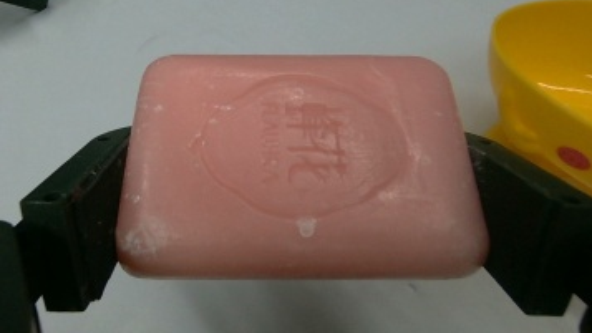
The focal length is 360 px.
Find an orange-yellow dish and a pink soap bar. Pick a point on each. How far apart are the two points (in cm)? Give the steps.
Orange-yellow dish: pixel (549, 37), depth ≈ 14.7 cm
Pink soap bar: pixel (299, 179), depth ≈ 7.4 cm
Offset in the image plane ≈ 12.2 cm
Depth offset = 14.7 - 7.4 = 7.3 cm
Distance = √(offset in the image plane² + depth offset²) = √(12.2² + 7.3²) = 14.2 cm
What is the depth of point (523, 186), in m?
0.069
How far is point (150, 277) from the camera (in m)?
0.072
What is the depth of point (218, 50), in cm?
23.2
